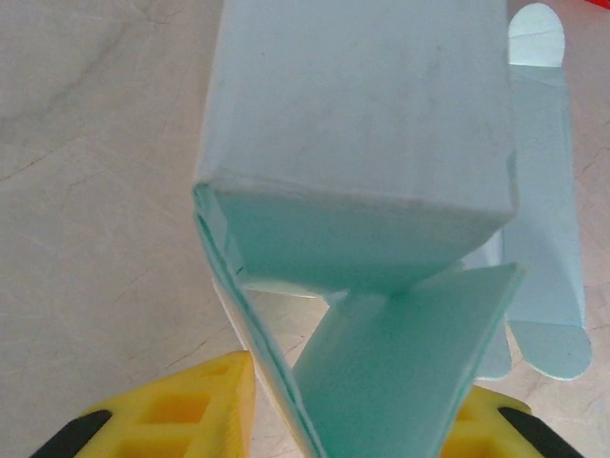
Q: distance between the spot at pixel (156, 300) and the spot at pixel (142, 212), in centimeters? Return JSON.

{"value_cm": 3.4}

Say which is more distant from the camera: the spot at pixel (128, 245) or the spot at pixel (467, 52). Return JSON.

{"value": "spot at pixel (128, 245)"}

What is the Euclidean distance between the spot at pixel (70, 204) and the spot at pixel (391, 293), in centimeters? Return JSON.

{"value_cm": 11.9}

Say which is more distant from the camera: the spot at pixel (48, 34) or the spot at pixel (391, 293). Return JSON.

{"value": "spot at pixel (48, 34)"}

